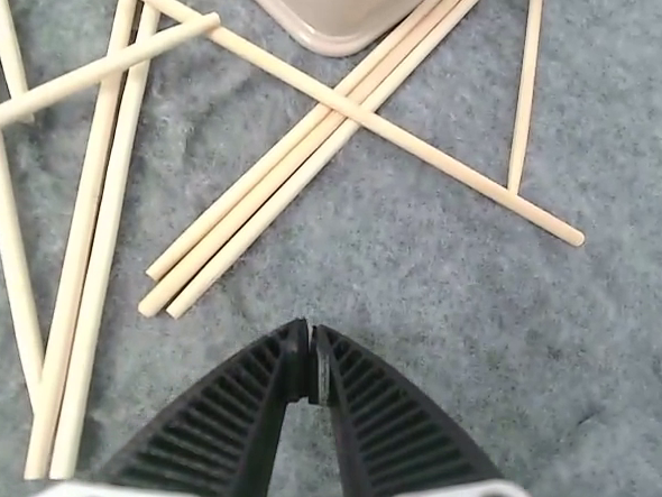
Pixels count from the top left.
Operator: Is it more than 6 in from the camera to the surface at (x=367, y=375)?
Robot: no
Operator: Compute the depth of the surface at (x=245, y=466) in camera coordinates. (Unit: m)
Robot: 0.086
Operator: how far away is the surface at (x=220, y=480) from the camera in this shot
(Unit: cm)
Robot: 8.2
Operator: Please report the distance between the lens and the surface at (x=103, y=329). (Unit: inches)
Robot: 5.8
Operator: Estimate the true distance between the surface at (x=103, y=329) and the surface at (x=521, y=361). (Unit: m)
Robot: 0.135
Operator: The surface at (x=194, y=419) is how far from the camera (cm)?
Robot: 9.6
